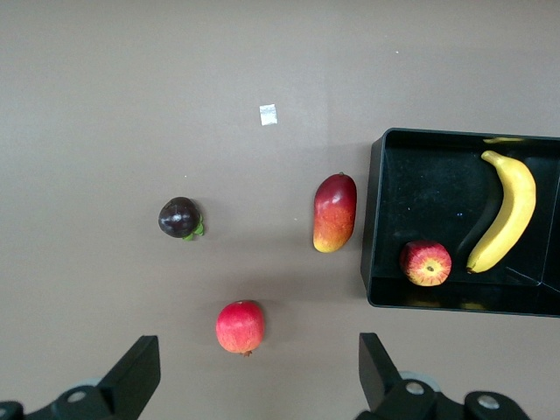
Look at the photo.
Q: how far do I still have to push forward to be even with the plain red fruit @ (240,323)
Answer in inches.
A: 13.3 inches
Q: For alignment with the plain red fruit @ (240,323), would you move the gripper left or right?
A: Left
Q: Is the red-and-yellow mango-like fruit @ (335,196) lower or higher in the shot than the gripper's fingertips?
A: Higher
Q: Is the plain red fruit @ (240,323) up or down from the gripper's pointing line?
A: Down
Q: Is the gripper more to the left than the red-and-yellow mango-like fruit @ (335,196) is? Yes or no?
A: Yes
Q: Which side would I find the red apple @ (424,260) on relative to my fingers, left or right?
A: Right
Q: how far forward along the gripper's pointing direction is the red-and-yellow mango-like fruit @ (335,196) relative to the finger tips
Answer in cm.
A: 33.1 centimetres
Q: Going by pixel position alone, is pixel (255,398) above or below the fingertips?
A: Below
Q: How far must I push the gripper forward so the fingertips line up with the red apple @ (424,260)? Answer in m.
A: 0.326 metres
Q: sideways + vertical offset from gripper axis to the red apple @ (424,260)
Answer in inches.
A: Right 8.5 inches, then down 1.3 inches
